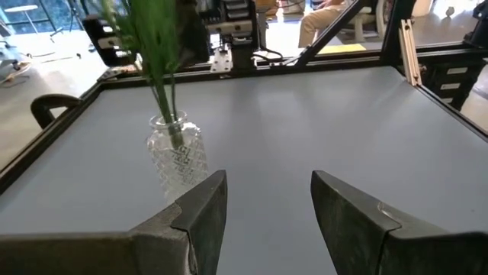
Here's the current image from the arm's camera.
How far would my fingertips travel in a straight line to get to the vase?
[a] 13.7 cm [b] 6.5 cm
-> a
